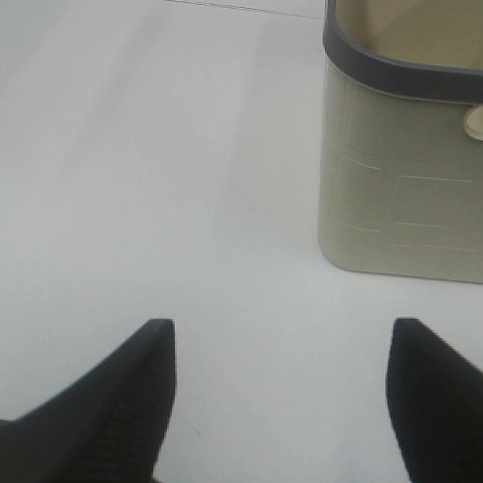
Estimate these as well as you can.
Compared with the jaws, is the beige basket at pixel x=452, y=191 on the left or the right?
I'm going with right.
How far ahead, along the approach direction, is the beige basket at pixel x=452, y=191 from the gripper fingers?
It's 20.1 cm.
